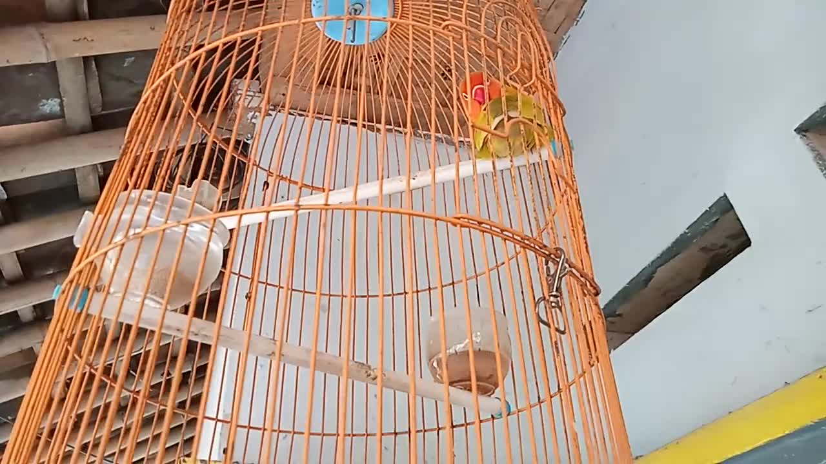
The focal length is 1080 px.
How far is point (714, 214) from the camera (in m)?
1.067
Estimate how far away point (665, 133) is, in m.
1.185
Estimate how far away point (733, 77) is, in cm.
106.8
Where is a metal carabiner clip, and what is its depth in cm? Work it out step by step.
Position in the image: (552, 294)
Opposite edges: (549, 328), (557, 247)
Span in the image = sqrt((557 - 549)**2 + (328 - 247)**2) = 81 px
Actual span ~ 5.3 cm
Depth = focal length * actual span / span in the image = 1080 * 5.3 / 81 = 70.7 cm
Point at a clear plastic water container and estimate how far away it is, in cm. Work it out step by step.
Position in the image: (167, 249)
Opposite edges: (96, 260), (226, 229)
Span in the image = sqrt((226 - 96)**2 + (260 - 229)**2) = 134 px
Actual span ~ 9.9 cm
Depth = focal length * actual span / span in the image = 1080 * 9.9 / 134 = 79.8 cm
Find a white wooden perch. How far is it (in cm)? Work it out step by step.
Position in the image: (288, 352)
Opposite edges: (73, 306), (510, 408)
Span in the image = sqrt((510 - 73)**2 + (408 - 306)**2) = 449 px
Actual span ~ 29.9 cm
Depth = focal length * actual span / span in the image = 1080 * 29.9 / 449 = 71.9 cm
